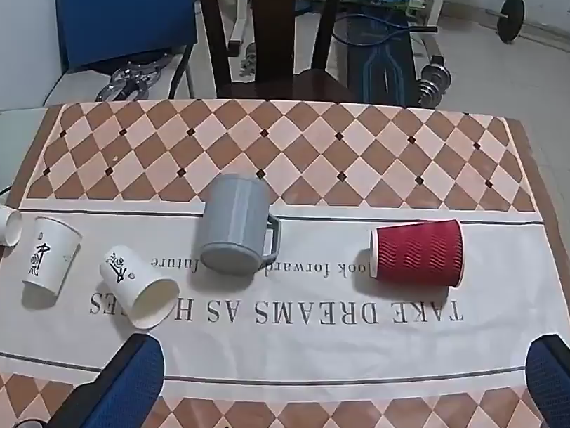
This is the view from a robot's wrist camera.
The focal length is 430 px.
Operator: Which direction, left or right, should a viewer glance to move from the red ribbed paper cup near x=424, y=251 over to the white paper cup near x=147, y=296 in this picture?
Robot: left
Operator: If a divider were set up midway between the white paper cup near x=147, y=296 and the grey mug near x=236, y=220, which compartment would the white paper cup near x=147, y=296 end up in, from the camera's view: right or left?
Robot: left
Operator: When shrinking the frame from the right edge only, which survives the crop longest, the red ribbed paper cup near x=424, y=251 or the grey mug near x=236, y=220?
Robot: the grey mug
